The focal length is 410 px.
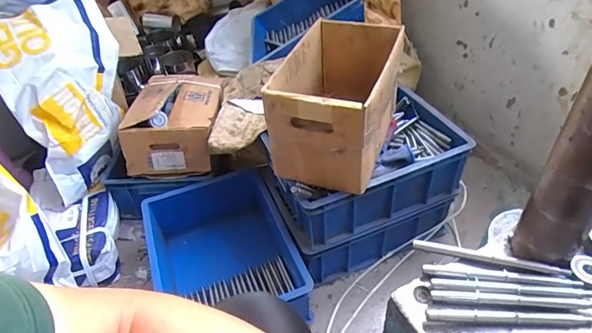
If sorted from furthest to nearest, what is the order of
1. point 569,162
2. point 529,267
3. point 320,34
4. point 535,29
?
1. point 535,29
2. point 320,34
3. point 529,267
4. point 569,162

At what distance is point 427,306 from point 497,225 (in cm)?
15.3

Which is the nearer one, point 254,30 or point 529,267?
point 529,267

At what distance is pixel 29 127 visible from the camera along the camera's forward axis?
0.969 meters

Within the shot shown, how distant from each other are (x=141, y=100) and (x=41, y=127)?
0.777 feet

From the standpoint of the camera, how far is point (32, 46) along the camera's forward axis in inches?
38.20

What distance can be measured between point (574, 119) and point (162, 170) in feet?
2.908

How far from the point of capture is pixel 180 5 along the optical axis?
1.670 meters

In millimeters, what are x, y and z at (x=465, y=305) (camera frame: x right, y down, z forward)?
(177, 145, 427)

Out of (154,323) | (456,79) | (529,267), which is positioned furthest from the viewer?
(456,79)

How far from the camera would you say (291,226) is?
918mm

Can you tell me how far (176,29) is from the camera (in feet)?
5.706

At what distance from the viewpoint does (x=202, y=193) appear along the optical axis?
1.018 m

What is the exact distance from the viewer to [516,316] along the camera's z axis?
16.16 inches

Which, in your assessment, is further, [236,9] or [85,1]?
[236,9]

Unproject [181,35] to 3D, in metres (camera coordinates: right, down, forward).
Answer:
(-0.495, -0.568, 1.774)

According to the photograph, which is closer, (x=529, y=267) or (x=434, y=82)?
(x=529, y=267)

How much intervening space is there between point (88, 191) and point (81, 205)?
0.041 meters

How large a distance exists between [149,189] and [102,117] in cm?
22.5

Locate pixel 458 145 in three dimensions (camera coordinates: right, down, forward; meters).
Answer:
(0.340, -0.044, 0.856)

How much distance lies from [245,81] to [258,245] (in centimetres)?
45.3

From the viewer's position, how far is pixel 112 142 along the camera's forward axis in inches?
43.14

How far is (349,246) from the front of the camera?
2.954ft
